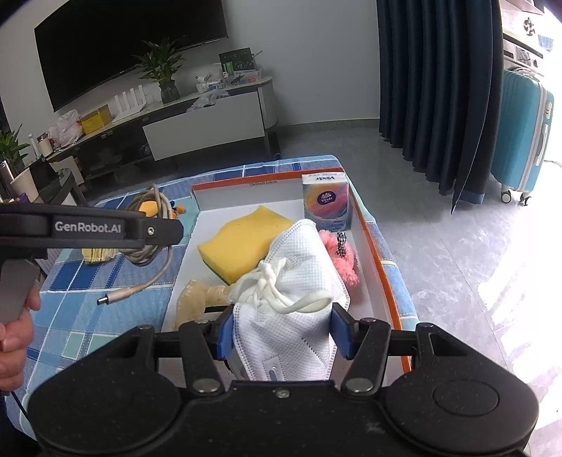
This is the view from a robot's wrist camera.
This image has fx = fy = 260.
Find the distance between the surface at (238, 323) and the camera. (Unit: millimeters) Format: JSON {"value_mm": 117}
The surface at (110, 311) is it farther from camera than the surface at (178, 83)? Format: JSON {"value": false}
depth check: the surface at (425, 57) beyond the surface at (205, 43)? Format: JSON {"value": false}
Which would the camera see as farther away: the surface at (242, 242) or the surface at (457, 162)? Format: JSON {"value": "surface at (457, 162)"}
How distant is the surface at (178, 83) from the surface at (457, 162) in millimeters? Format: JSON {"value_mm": 1543}
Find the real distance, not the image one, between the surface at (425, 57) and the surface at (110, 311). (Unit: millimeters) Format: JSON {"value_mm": 1318}
